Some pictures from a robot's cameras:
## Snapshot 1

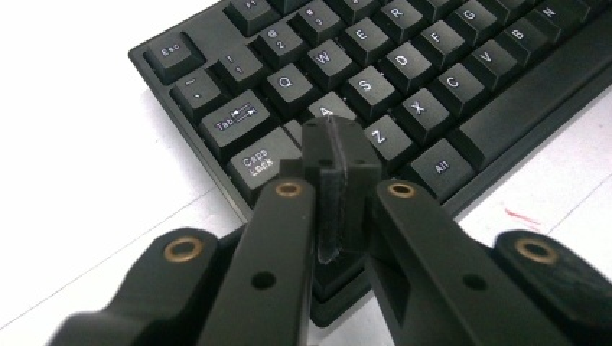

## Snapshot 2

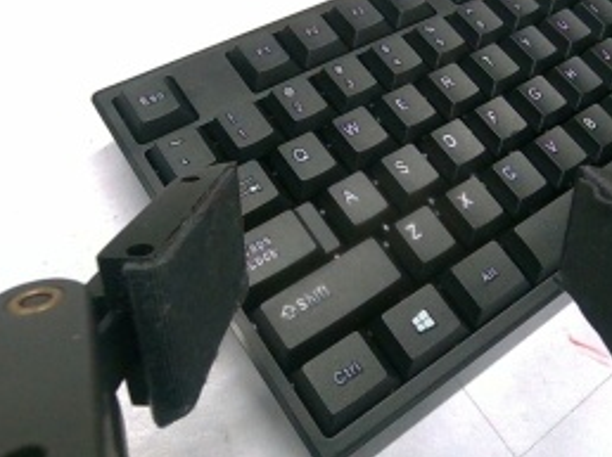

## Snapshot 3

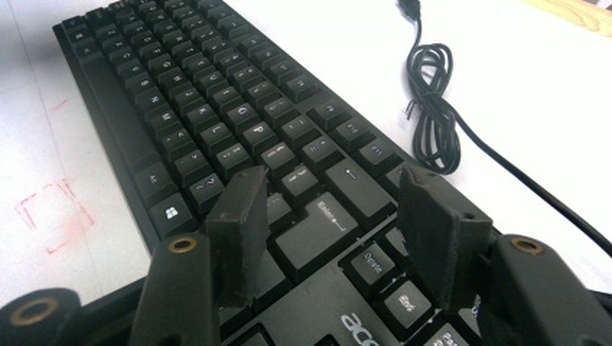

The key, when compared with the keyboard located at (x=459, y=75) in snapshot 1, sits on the left.
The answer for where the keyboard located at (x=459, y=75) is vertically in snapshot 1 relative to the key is up.
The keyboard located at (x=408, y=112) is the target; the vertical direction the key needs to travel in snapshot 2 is up.
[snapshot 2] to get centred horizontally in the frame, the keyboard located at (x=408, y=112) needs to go left.
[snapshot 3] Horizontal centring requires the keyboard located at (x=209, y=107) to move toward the right.
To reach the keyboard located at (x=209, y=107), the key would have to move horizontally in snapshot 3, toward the left.
